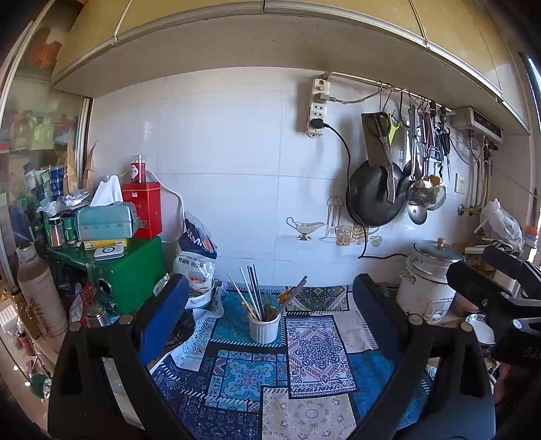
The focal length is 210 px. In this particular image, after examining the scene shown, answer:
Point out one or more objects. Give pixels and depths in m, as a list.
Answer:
- white ribbed ceramic cup (264, 327): 0.508 m
- patterned blue cloth (243, 372): 0.418 m

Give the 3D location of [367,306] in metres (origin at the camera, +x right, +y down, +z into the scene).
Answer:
(0.051, 0.047, 0.095)

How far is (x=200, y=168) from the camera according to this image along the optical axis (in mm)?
659

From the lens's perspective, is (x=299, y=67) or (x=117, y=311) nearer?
(x=117, y=311)

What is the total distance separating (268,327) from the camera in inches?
20.14

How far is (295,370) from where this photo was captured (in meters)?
0.432

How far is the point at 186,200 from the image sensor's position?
2.246 feet

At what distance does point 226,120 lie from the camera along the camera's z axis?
622 millimetres

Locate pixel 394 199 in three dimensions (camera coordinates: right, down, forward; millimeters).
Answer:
(381, -57, 559)

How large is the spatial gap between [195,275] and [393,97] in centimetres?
93.4

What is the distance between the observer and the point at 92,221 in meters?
0.451

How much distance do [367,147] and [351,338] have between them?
604 millimetres

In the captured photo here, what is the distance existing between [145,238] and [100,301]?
0.274 meters

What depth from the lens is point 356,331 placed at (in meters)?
0.573

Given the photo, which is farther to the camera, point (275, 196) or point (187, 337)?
point (275, 196)

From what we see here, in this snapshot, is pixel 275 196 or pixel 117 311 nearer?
pixel 117 311

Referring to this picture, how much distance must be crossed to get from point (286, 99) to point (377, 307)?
2.210 feet

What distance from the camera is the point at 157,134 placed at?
63.1 cm
